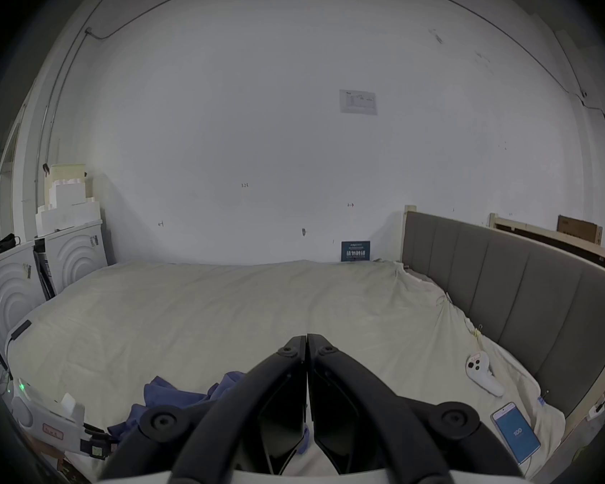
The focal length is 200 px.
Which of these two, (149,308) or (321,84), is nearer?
(149,308)

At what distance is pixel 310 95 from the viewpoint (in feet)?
3.306

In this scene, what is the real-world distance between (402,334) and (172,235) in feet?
4.580

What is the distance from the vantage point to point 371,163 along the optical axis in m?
1.089

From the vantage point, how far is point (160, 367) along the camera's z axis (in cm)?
37.0

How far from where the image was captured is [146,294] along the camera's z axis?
2.355ft

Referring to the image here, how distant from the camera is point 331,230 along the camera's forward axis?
1.179m

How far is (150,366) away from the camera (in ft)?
1.190

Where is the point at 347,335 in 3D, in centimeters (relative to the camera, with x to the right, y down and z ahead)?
(12.3, 25.9, 52.0)

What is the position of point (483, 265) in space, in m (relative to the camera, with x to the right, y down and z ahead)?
(0.538, 0.064, 0.445)

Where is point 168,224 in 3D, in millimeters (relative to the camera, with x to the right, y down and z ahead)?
(-905, -127, 1192)

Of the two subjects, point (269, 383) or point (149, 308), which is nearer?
point (269, 383)

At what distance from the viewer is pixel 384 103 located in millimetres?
998

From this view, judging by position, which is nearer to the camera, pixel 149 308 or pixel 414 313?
pixel 414 313

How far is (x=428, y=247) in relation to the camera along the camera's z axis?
794 mm

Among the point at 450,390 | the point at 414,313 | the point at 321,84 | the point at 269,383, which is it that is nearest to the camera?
the point at 269,383

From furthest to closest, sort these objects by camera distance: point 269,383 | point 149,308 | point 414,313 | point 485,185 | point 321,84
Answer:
point 485,185, point 321,84, point 149,308, point 414,313, point 269,383

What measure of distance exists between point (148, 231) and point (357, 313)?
1.454 meters

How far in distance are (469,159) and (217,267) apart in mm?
1809

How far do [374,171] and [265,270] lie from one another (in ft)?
2.724

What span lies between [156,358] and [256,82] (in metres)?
1.411

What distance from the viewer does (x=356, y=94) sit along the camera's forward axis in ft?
3.262

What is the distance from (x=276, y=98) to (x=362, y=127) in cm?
53.9
